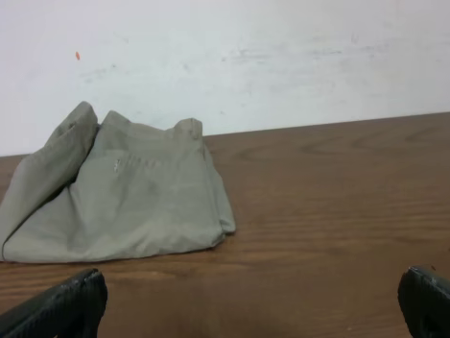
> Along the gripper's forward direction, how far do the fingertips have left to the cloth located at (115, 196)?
262 mm
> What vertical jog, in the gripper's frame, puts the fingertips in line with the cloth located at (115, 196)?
Down: 123 mm
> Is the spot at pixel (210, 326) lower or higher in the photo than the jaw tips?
Lower
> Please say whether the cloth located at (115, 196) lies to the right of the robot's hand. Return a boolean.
False
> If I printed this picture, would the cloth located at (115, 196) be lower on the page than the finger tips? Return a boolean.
False
